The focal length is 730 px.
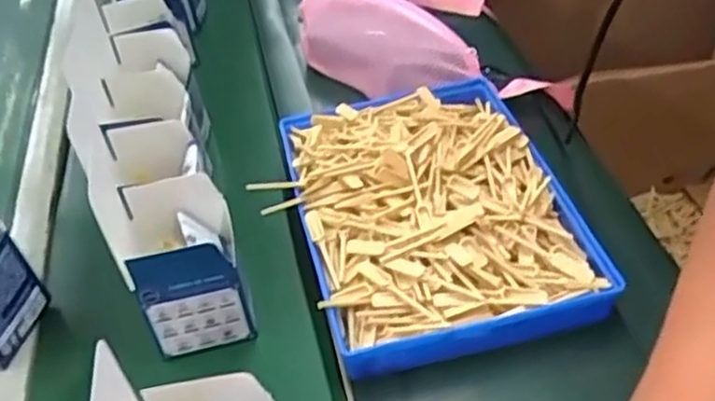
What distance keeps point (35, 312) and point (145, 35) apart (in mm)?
319

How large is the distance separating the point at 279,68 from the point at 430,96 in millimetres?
242

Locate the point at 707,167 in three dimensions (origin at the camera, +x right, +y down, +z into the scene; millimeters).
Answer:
(650, -61, 1354)

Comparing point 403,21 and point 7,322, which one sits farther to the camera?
point 403,21

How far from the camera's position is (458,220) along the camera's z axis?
625 millimetres

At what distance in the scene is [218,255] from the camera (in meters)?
0.546

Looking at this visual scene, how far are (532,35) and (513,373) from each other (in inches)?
31.40

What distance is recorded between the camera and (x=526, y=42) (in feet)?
4.030

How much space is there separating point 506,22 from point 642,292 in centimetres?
57.5

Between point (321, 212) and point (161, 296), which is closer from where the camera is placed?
point (161, 296)

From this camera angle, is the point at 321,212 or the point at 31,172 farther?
the point at 31,172

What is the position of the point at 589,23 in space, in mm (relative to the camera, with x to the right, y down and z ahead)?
(399, -304, 1255)

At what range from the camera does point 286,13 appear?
101.7cm

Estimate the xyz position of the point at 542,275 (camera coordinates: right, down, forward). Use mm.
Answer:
(152, 62, 599)

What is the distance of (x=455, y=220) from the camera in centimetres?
62.4

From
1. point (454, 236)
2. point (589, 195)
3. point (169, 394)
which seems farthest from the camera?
point (589, 195)

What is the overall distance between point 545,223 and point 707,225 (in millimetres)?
248

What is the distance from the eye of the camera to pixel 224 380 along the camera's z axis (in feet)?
1.483

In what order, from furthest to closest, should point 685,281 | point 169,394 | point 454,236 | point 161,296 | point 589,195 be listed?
point 589,195
point 454,236
point 161,296
point 169,394
point 685,281

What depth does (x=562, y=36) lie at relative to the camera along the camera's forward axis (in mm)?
1250

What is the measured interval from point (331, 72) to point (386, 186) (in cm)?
24.3

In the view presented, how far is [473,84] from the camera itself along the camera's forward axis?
2.630 feet

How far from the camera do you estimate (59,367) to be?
0.670m
